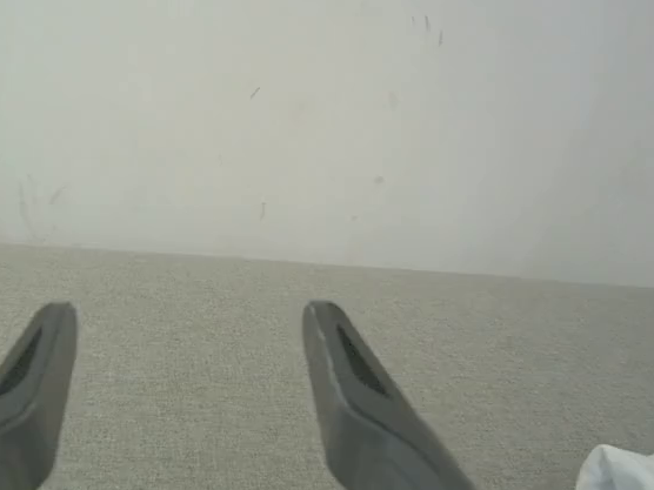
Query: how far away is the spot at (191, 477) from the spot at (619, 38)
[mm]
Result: Around 636 millimetres
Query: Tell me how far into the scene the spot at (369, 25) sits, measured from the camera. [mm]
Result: Around 590 millimetres
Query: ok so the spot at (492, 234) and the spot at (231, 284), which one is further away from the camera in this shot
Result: The spot at (492, 234)
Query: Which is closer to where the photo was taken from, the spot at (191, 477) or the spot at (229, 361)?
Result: The spot at (191, 477)
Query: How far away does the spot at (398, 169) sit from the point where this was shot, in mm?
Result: Around 671 millimetres
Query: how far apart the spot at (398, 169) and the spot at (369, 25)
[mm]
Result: Around 161 millimetres
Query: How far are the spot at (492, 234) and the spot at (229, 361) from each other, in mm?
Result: Around 485 millimetres
